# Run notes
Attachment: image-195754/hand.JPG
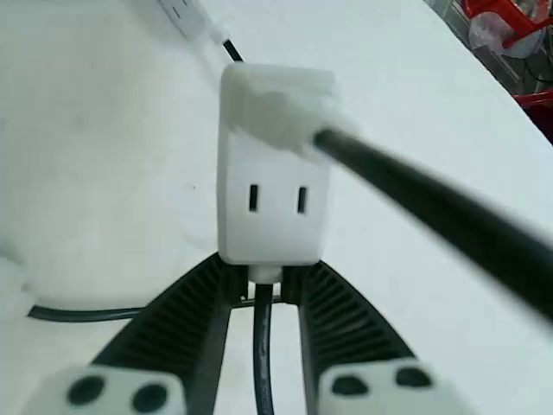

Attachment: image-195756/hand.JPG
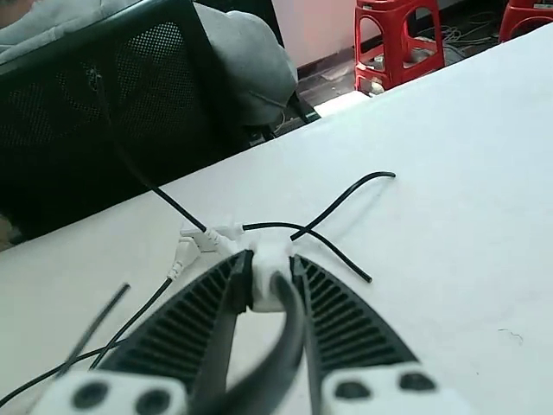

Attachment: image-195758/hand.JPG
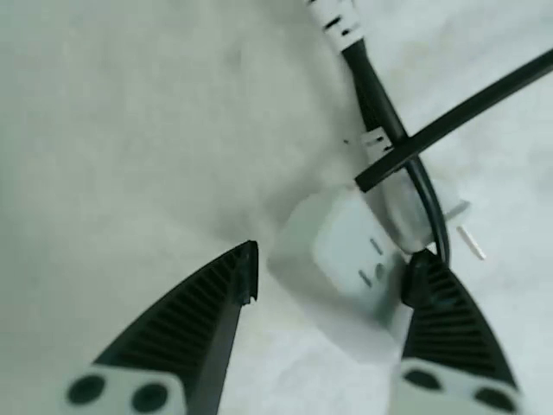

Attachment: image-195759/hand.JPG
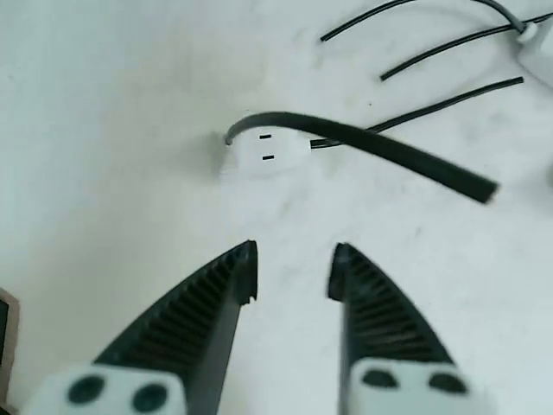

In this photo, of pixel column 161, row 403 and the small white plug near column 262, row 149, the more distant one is the small white plug near column 262, row 149.
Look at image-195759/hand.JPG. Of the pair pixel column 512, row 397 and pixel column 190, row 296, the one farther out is pixel column 512, row 397.
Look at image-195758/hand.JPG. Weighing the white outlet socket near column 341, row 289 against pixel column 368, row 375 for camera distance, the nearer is the white outlet socket near column 341, row 289.
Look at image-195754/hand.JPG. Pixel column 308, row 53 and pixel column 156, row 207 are 14.2 cm apart.
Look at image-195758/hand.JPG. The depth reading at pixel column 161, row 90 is 10.1 cm.
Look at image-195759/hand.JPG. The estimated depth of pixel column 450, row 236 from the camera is 23.9 cm.
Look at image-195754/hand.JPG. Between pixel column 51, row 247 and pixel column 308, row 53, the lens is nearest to pixel column 51, row 247.
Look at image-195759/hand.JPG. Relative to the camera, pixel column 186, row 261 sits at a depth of 23.1 cm.
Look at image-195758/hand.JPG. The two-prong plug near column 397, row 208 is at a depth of 11.2 cm.
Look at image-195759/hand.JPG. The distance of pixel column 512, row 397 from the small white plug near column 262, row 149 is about 21.7 cm.
